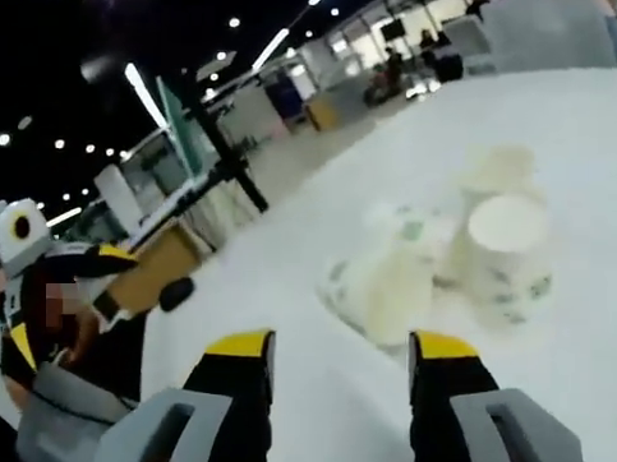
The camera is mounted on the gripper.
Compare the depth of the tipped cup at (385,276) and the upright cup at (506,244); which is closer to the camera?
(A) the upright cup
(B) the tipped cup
A
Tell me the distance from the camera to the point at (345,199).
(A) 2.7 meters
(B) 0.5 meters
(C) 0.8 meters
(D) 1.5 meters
B
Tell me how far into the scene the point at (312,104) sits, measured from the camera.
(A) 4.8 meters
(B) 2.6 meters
A
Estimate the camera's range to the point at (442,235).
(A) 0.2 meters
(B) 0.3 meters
A
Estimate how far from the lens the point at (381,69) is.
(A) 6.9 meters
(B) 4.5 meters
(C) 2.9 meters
B
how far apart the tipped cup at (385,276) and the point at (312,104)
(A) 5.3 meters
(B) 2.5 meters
A
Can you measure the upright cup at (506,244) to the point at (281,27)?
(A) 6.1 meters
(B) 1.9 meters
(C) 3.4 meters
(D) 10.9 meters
A
